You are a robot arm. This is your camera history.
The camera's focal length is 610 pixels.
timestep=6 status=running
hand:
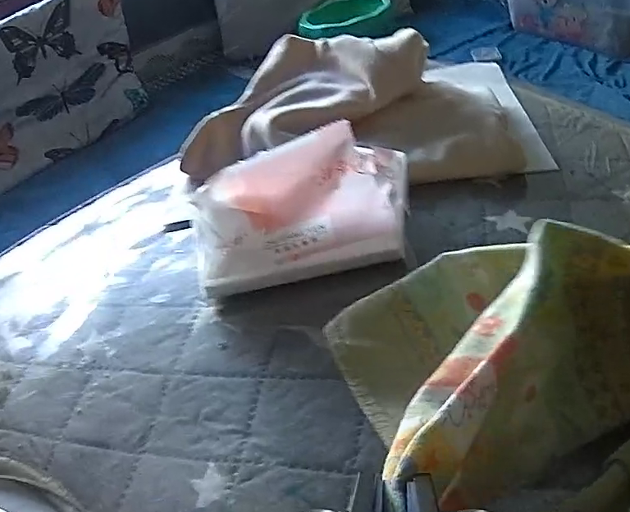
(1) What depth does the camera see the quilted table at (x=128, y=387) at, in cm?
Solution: The camera's distance to the quilted table at (x=128, y=387) comes out to 32.1cm.
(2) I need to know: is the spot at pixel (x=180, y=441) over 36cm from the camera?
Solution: no
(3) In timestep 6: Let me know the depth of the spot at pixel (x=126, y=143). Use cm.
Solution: The spot at pixel (x=126, y=143) has a depth from the camera of 150.3cm.
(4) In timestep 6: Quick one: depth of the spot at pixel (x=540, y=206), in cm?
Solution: From the lens, the spot at pixel (x=540, y=206) is about 37.2cm away.
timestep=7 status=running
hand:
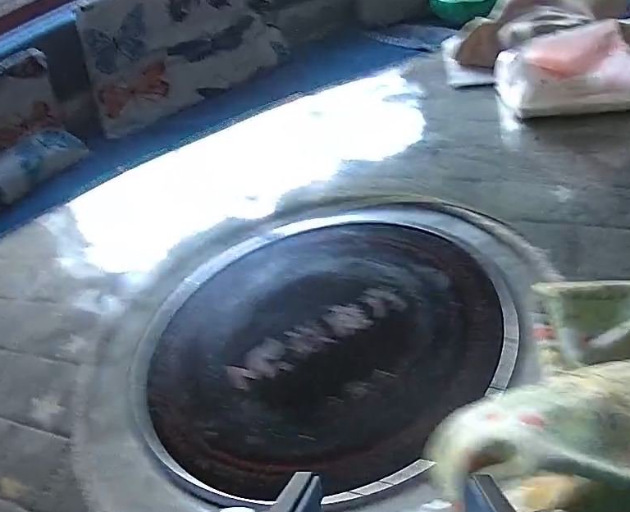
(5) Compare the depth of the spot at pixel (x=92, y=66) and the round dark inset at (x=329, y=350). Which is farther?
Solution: As for the spot at pixel (x=92, y=66) and the round dark inset at (x=329, y=350), the farther away is the spot at pixel (x=92, y=66).
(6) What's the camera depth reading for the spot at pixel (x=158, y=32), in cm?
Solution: From the lens, the spot at pixel (x=158, y=32) is about 170.7cm away.
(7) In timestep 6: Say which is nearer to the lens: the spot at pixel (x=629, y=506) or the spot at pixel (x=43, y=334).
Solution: Of the spot at pixel (x=629, y=506) and the spot at pixel (x=43, y=334), nearest the camera position is the spot at pixel (x=629, y=506).
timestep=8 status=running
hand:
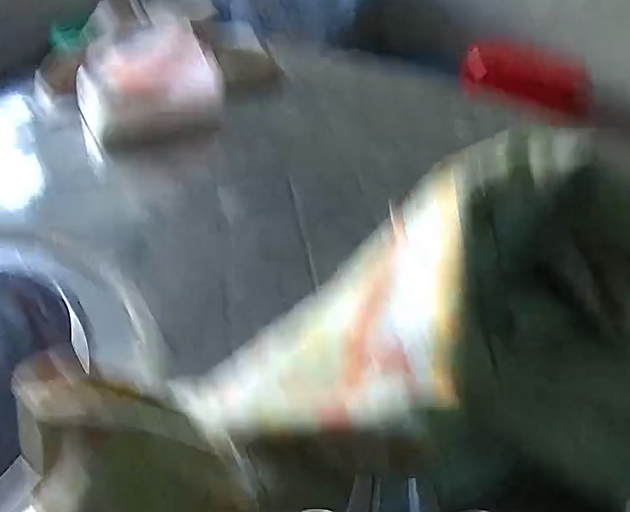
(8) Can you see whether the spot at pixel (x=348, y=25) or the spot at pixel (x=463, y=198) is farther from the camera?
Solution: Given the spot at pixel (x=348, y=25) and the spot at pixel (x=463, y=198), the farther one from the lens is the spot at pixel (x=348, y=25).
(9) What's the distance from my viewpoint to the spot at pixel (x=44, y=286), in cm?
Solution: Relative to the camera, the spot at pixel (x=44, y=286) sits at a depth of 35.8cm.
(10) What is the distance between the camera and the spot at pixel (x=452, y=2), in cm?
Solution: The depth at the spot at pixel (x=452, y=2) is 170.6cm.
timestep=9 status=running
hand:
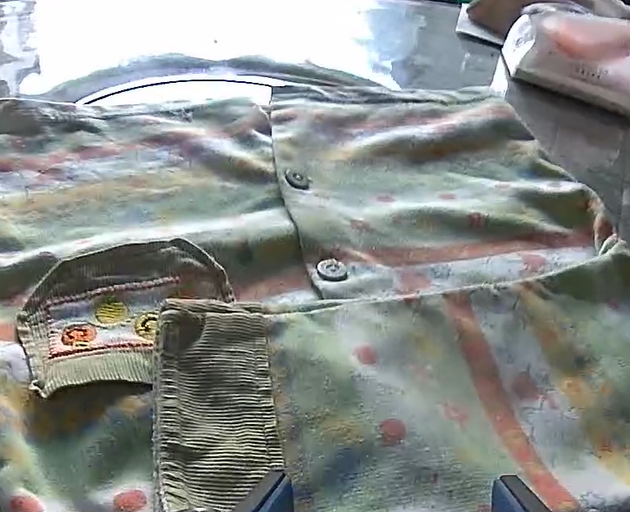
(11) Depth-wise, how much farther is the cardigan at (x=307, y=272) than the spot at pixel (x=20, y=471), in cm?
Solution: The distance from the camera to the cardigan at (x=307, y=272) exceeds that to the spot at pixel (x=20, y=471) by 10.5cm.
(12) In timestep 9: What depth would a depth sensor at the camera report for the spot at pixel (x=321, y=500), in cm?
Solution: From where the picture was taken, the spot at pixel (x=321, y=500) is about 15.8cm away.
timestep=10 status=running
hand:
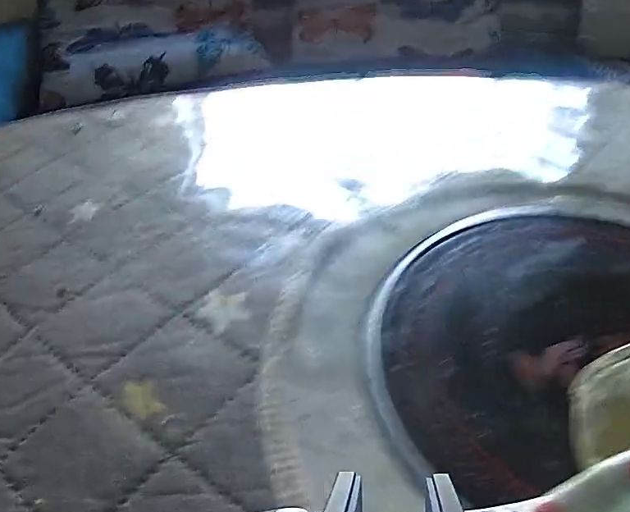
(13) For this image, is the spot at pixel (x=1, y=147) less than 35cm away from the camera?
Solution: no
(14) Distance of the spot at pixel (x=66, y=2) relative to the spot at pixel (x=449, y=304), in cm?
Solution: The distance separating the spot at pixel (x=449, y=304) and the spot at pixel (x=66, y=2) is roughly 166.6cm.
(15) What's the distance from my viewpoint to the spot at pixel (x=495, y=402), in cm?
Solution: The spot at pixel (x=495, y=402) sits 22.5cm from the camera.
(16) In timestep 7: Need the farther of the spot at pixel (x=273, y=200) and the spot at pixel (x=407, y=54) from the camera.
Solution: Depth comparison of the spot at pixel (x=273, y=200) and the spot at pixel (x=407, y=54): the farther is the spot at pixel (x=407, y=54).
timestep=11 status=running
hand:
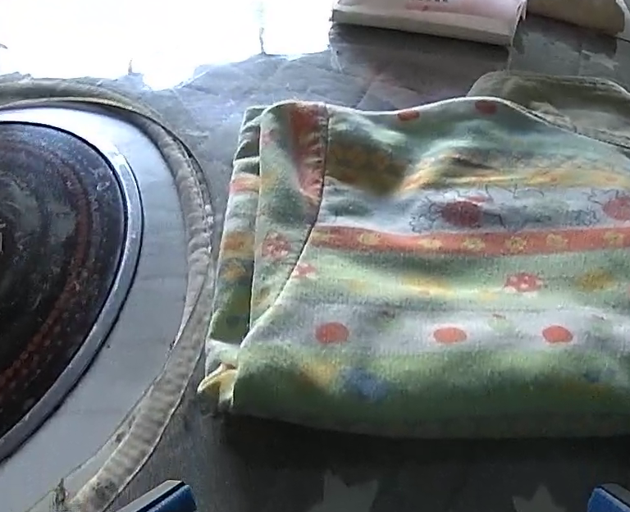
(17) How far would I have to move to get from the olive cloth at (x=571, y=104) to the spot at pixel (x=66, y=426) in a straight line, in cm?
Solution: The actual distance between the olive cloth at (x=571, y=104) and the spot at pixel (x=66, y=426) is close to 28.4cm.
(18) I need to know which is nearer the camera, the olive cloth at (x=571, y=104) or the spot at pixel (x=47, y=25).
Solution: Between the olive cloth at (x=571, y=104) and the spot at pixel (x=47, y=25), the lens is nearest to the olive cloth at (x=571, y=104).
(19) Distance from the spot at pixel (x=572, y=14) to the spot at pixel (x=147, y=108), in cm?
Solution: The spot at pixel (x=147, y=108) and the spot at pixel (x=572, y=14) sit about 32.0cm from each other.
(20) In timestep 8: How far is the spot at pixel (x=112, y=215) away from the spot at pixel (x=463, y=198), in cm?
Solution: The 3D distance between the spot at pixel (x=112, y=215) and the spot at pixel (x=463, y=198) comes to 26.8cm.
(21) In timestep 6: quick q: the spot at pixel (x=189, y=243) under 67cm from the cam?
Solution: yes
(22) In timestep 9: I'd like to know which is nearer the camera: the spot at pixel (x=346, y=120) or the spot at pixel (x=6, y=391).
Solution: Of the spot at pixel (x=346, y=120) and the spot at pixel (x=6, y=391), the camera is closer to the spot at pixel (x=6, y=391).
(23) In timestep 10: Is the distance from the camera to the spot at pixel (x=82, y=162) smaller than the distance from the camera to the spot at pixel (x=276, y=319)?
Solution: no
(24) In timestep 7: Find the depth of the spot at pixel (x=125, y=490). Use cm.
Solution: Relative to the camera, the spot at pixel (x=125, y=490) sits at a depth of 29.9cm.
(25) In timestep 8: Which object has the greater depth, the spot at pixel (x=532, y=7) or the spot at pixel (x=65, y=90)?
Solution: Measured from the camera, the farther of the spot at pixel (x=532, y=7) and the spot at pixel (x=65, y=90) is the spot at pixel (x=532, y=7).
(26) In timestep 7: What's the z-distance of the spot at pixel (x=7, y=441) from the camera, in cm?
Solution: The spot at pixel (x=7, y=441) sits 35.0cm from the camera.
